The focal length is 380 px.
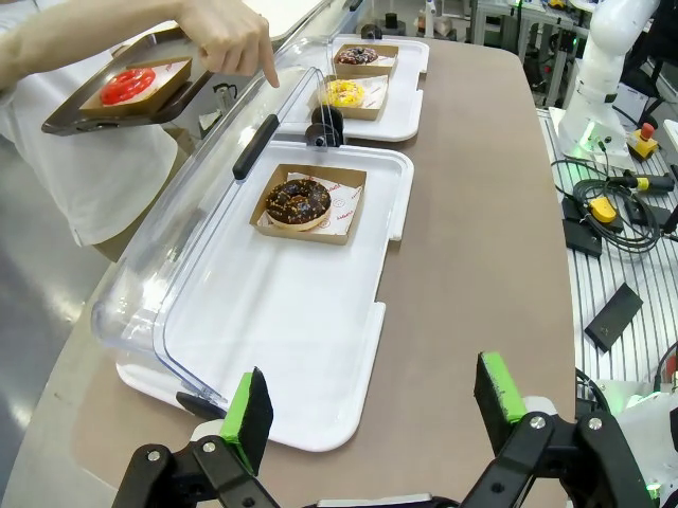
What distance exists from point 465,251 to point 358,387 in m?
0.243

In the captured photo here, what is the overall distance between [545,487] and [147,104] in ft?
2.155

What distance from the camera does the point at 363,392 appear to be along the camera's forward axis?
0.382m

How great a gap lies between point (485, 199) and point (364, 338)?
0.305 m

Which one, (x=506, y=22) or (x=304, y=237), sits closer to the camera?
(x=304, y=237)

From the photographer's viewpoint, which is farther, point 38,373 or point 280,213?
point 38,373

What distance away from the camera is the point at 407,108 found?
69.2cm

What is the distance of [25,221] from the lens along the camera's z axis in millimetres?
1969

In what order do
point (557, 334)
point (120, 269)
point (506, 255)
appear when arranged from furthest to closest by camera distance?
point (506, 255), point (557, 334), point (120, 269)

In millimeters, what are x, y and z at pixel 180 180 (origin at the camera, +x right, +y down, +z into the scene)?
(-160, -79, 363)

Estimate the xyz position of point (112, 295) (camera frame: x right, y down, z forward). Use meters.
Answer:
(-0.197, 0.033, 0.295)

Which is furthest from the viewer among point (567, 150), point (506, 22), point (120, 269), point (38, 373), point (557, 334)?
point (506, 22)

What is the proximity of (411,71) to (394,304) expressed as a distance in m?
0.582

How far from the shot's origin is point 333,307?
0.461 meters

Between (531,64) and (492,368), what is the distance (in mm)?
2851

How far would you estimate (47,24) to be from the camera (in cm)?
28.0

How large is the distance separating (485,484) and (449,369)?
36.4cm

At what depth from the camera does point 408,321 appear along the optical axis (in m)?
0.451

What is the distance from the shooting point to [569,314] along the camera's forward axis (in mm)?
436

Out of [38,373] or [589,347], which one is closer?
[589,347]

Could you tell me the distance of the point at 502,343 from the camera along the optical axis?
0.424 metres

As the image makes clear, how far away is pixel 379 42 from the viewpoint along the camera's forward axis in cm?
87.6

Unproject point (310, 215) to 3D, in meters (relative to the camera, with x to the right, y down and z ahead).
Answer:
(-0.037, -0.058, 0.516)
